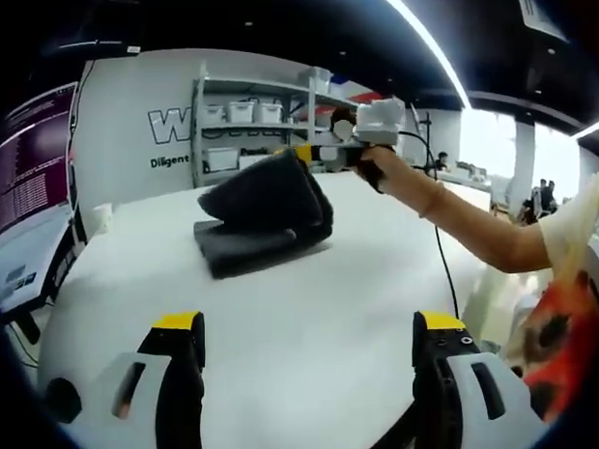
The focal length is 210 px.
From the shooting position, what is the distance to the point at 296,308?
0.236 m

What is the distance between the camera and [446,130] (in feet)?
13.991

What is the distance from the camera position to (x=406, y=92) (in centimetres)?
391.5

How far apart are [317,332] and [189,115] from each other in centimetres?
286.4

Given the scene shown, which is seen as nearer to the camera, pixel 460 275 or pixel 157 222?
pixel 460 275

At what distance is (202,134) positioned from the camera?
2319 mm

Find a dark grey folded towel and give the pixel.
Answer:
(261, 219)

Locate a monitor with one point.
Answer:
[29, 187]

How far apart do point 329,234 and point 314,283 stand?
127mm

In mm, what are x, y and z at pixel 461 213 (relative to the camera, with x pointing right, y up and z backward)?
(212, 14, -207)

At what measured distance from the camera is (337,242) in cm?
40.7

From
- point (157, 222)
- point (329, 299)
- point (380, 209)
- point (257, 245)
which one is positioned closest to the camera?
point (329, 299)

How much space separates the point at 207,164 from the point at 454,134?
6034 mm

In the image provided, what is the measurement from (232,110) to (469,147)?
573.5cm

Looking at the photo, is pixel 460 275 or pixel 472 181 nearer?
pixel 460 275

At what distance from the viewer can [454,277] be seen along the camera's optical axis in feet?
0.873

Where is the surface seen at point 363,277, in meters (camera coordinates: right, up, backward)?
(0.098, -0.081, -0.295)

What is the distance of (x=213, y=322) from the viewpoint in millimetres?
207

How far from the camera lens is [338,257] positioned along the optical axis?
353 mm

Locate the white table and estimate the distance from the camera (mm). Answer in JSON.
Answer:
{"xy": [313, 312], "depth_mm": 230}
